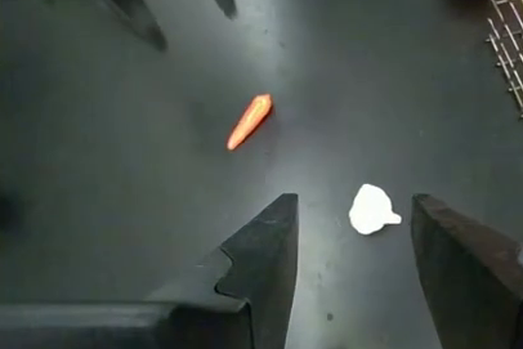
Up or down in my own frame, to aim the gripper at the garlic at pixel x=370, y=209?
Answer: down
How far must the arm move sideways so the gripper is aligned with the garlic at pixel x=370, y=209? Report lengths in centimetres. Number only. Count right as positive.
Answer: 2.2
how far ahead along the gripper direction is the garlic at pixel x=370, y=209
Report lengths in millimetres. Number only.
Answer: 178
